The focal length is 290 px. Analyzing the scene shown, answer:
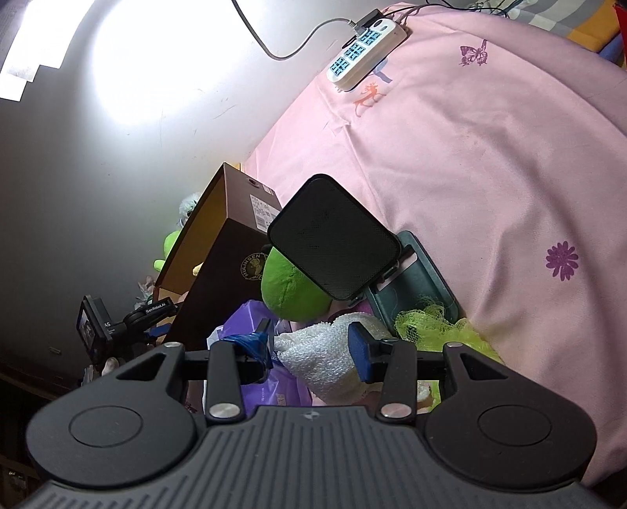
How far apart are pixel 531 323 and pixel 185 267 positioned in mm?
597

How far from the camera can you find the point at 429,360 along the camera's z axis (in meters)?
0.086

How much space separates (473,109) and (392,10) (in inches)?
15.84

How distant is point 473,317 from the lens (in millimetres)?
188

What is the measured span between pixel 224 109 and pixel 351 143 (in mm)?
412

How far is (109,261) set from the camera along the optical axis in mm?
871

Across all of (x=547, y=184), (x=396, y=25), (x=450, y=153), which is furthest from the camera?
(x=396, y=25)

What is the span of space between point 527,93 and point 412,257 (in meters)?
0.211

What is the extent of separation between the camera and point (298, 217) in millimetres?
211

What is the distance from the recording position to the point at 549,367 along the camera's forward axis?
13.1 cm

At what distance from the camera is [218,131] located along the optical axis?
0.665 m

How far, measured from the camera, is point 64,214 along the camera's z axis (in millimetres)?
693

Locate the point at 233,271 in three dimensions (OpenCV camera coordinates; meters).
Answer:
(-0.101, 0.021, 0.368)

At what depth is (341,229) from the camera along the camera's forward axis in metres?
0.206

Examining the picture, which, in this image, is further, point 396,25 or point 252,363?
point 396,25

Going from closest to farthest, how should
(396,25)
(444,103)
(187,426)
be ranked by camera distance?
(187,426), (444,103), (396,25)

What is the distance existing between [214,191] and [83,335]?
0.342m

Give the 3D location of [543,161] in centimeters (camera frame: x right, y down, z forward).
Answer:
(19.1, -7.7, 17.5)

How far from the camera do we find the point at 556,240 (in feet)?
0.492

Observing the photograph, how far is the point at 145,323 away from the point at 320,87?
565 millimetres

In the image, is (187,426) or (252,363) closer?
(187,426)

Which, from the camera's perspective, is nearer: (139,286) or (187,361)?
(187,361)

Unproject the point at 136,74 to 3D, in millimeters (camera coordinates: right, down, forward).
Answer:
(-414, -425, 500)
